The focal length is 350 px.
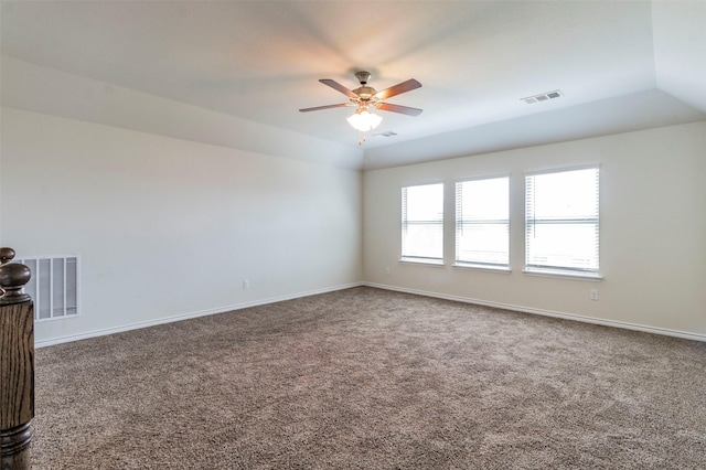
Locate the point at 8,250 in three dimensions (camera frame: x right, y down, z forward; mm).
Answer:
(-1995, 93, 2033)

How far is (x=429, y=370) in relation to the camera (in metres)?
3.12

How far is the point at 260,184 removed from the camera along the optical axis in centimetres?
572

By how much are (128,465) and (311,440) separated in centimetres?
98

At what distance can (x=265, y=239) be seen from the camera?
579 centimetres

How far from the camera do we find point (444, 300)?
591 centimetres

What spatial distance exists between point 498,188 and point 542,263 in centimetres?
130

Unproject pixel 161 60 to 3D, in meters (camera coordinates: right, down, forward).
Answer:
(-1.70, -1.55, 3.11)

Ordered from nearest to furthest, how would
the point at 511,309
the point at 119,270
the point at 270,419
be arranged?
the point at 270,419
the point at 119,270
the point at 511,309

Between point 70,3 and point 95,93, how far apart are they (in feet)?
5.08

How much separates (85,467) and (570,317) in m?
5.27

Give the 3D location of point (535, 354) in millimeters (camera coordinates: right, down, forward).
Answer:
(1822, 1194, 3506)

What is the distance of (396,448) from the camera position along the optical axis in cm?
203

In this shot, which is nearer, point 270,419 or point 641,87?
point 270,419

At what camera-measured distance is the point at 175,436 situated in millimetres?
2145

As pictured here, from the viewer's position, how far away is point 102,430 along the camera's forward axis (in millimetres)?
2213

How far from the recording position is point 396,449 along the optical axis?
202cm

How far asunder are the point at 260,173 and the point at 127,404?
3877 mm

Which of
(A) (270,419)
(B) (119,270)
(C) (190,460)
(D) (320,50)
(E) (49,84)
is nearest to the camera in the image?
(C) (190,460)

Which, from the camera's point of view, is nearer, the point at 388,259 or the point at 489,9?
the point at 489,9

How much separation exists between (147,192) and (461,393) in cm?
429

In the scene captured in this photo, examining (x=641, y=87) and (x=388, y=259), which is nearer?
(x=641, y=87)

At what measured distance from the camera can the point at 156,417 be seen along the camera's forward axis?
2.36 metres
